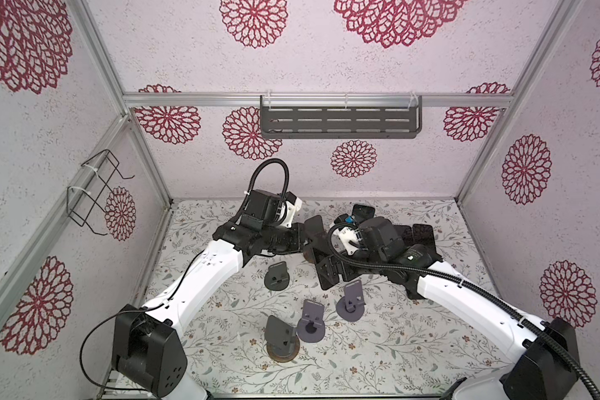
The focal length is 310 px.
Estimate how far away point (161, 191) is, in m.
1.210
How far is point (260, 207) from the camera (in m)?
0.621
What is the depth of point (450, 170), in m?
1.191
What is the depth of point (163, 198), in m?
1.239
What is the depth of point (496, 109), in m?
0.994
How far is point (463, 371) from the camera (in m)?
0.832
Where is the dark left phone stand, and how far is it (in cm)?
(277, 278), 96.1 cm
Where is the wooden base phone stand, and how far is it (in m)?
(283, 342), 0.808 m
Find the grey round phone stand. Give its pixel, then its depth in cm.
(312, 328), 88.8 cm
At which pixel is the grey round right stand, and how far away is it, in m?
(350, 307), 0.892 m
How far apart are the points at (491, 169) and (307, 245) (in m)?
0.791
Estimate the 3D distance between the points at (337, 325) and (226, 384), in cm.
34.1
